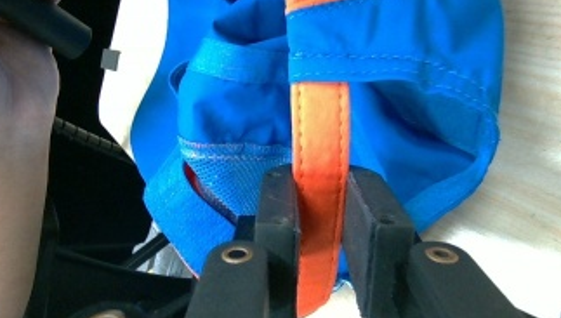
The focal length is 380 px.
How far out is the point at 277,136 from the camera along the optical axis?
0.14m

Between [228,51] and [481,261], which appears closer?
[481,261]

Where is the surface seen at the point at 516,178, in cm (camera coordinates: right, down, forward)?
(7.2, 0.6, 11.3)

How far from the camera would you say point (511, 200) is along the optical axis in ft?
0.37

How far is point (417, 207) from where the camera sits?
4.31 inches

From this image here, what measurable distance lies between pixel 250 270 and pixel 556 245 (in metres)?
0.09

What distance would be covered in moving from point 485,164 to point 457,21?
0.04 m

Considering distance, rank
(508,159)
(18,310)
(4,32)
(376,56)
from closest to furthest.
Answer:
(376,56) < (508,159) < (4,32) < (18,310)

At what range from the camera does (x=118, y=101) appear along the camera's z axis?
0.36 metres

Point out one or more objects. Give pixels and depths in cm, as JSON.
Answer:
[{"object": "orange strap", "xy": [318, 190], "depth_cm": 9.9}]

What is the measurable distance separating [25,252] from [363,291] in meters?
0.29

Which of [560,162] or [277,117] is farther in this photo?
[277,117]

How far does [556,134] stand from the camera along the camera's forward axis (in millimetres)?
106

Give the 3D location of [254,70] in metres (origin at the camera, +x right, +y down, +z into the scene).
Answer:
(-0.009, -0.032, 0.138)

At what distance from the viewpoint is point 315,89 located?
0.298ft

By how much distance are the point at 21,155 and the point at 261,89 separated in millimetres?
189

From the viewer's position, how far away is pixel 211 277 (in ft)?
0.21

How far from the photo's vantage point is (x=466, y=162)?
12.1cm
